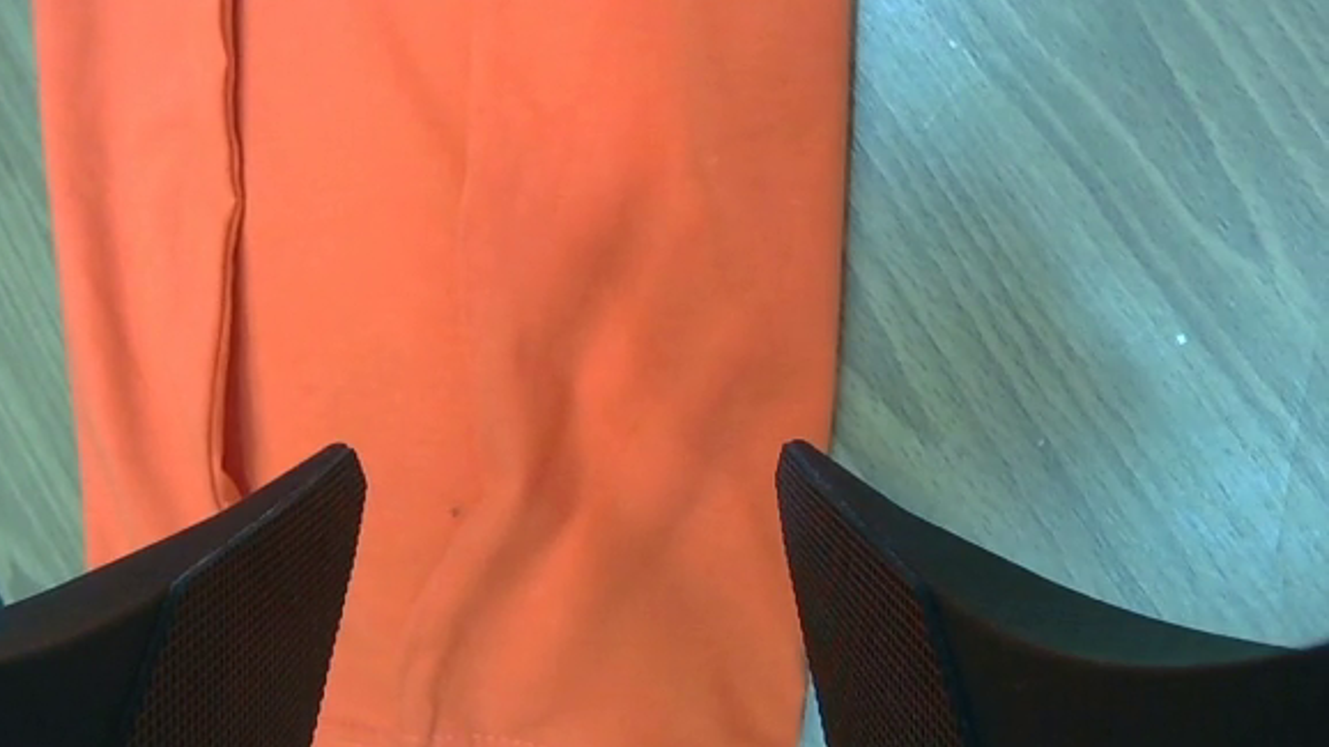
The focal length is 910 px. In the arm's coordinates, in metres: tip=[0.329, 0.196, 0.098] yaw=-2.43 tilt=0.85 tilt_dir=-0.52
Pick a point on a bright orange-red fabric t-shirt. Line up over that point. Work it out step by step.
Bright orange-red fabric t-shirt: at (447, 90)
Going straight down, the gripper lands at: (694, 398)
Gap right in the image ≈ -0.066 m
Gap up in the image ≈ 0.079 m
Image right, in the arm's axes = (cos(yaw), sin(yaw)) = (cos(-2.43), sin(-2.43)) = (-0.757, -0.653)
Image up, in the arm's axes = (-sin(yaw), cos(yaw)) = (0.653, -0.757)
Move = gap right · image right + gap up · image up = -0.066 · (-0.757, -0.653) + 0.079 · (0.653, -0.757) = (0.102, -0.017) m
Target = tip + move = (0.329, 0.196) + (0.102, -0.017) = (0.431, 0.179) m
Distance to move = √(0.102² + (-0.017)²) = 0.103 m
Already lined up (within 0.02 m)? 0.103 ≥ 0.02, so no
